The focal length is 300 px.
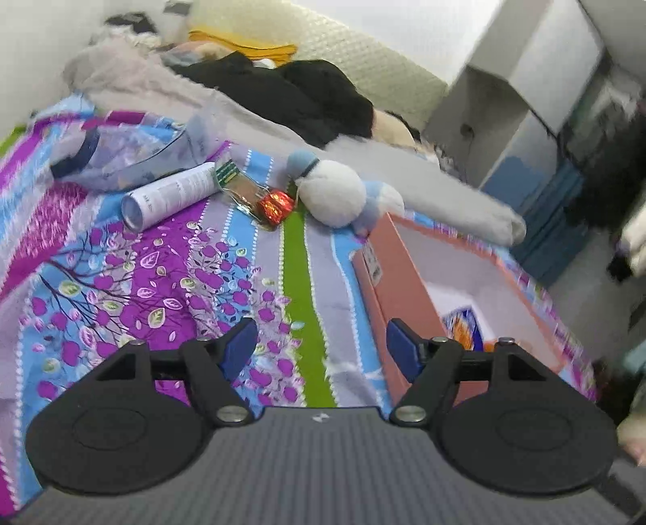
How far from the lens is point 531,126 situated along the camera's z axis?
1.658m

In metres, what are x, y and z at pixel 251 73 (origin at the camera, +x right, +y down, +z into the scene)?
(-0.193, -0.494, 0.707)

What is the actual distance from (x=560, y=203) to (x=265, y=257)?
8.648ft

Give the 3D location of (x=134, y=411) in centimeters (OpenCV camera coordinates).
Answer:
(-4.3, 3.6, 5.2)

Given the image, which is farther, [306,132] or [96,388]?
[306,132]

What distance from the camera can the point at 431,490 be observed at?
0.122ft

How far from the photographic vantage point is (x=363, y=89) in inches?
70.74

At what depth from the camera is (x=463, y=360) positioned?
0.089 meters

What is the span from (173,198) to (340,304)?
0.972ft

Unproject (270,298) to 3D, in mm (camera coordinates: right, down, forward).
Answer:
(-71, 61, 408)

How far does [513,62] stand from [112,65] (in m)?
2.074

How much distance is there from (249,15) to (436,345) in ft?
6.473

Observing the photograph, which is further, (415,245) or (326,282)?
(415,245)

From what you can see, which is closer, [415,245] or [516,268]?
[415,245]

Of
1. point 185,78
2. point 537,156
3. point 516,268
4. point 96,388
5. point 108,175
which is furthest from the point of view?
point 537,156

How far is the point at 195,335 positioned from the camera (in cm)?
29.3

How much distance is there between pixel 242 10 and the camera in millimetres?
1318

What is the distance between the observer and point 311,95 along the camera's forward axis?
878 mm

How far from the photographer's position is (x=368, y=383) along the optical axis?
1.145 ft

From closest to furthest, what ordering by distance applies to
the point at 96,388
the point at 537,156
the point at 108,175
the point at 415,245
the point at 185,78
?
the point at 96,388, the point at 108,175, the point at 415,245, the point at 185,78, the point at 537,156

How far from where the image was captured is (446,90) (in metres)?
1.878

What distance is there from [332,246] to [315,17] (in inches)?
66.43

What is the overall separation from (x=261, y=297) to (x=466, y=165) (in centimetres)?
225.6
